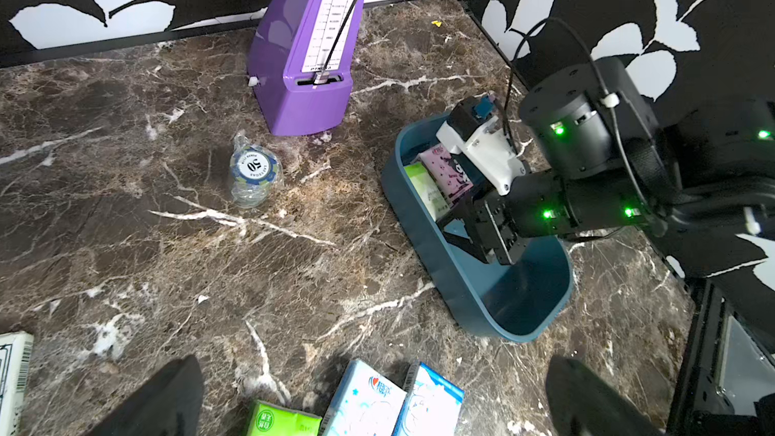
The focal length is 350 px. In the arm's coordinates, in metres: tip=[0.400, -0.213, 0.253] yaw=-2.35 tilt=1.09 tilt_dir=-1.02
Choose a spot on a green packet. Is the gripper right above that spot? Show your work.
Green packet: at (281, 435)
Spot straight below the gripper: (263, 399)
Gap right in the image ≈ 0.016 m
Gap up in the image ≈ -0.021 m
Image right, in the arm's axes = (cos(yaw), sin(yaw)) = (cos(-2.35), sin(-2.35)) = (-0.703, -0.711)
Image up, in the arm's axes = (-sin(yaw), cos(yaw)) = (0.711, -0.703)
Move = gap right × image right + gap up × image up = 0.016 × (-0.703, -0.711) + (-0.021) × (0.711, -0.703) = (-0.026, 0.003) m
New position = tip + move = (0.400, -0.213) + (-0.026, 0.003) = (0.374, -0.210) m
Length of the move = √((-0.026)² + 0.003²) = 0.026 m
Lined up (within 0.02 m)? 0.026 ≥ 0.02, so no
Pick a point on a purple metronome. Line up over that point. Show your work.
Purple metronome: at (302, 50)
Spot straight below the gripper: (263, 399)
Gap right in the image ≈ -0.022 m, ignoring height (the point only appears right of the landing spot because of the viewpoint)
Gap up in the image ≈ 0.267 m
Image right, in the arm's axes = (cos(yaw), sin(yaw)) = (cos(-2.35), sin(-2.35)) = (-0.703, -0.711)
Image up, in the arm's axes = (-sin(yaw), cos(yaw)) = (0.711, -0.703)
Move = gap right × image right + gap up × image up = -0.022 × (-0.703, -0.711) + 0.267 × (0.711, -0.703) = (0.205, -0.172) m
New position = tip + move = (0.400, -0.213) + (0.205, -0.172) = (0.605, -0.385) m
Length of the move = √(0.205² + (-0.172)²) = 0.268 m
Lined up before the move (within 0.02 m)? 0.268 ≥ 0.02, so no
